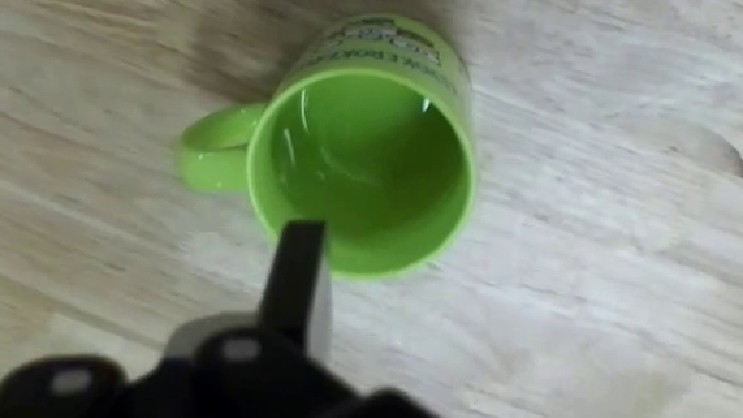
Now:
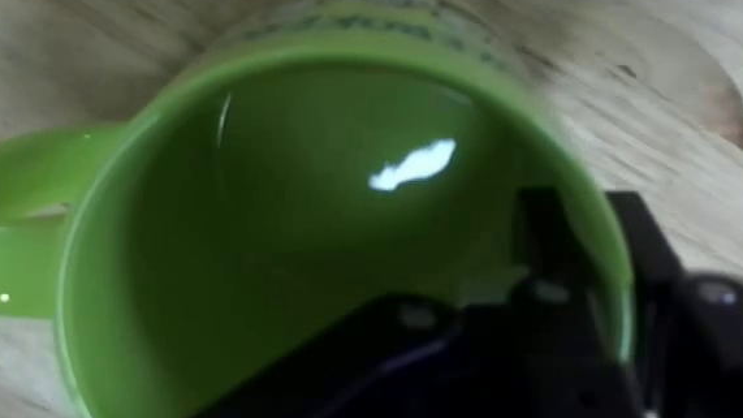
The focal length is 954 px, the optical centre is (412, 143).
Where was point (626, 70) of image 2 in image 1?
[672, 149]
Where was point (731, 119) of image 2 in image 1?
[735, 164]
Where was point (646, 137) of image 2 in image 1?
[689, 180]
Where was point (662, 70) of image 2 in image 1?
[692, 146]
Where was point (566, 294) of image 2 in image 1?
on the gripper
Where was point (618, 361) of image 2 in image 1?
on the gripper
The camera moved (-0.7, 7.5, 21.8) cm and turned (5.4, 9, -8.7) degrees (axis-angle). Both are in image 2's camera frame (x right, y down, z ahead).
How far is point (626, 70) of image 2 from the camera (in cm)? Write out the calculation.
Same point in image 1: (672, 149)
Lens distortion: small
With the camera's turn undone = (672, 149) rotated by (-5.4, -9, 8.7) degrees = (508, 265)
Disparity in y = 265 - 70 = 195 px
Pixels from centre = 265 - 143 = 122 px
Depth = (focal length × move down - pixels from centre × move ahead) / disparity = (954 × 7.5 - 122 × 21.8) / 195 = (7155 - 2659.6) / 195 = 4495.4 / 195 = 23.1 cm
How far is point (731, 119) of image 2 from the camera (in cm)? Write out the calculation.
Same point in image 1: (735, 164)
Lens distortion: small
With the camera's turn undone = (735, 164) rotated by (-5.4, -9, 8.7) degrees = (564, 288)
Disparity in y = 288 - 119 = 169 px
Pixels from centre = 288 - 143 = 145 px
Depth = (focal length × move down - pixels from centre × move ahead) / disparity = (954 × 7.5 - 145 × 21.8) / 169 = (7155 - 3161) / 169 = 3994 / 169 = 23.6 cm
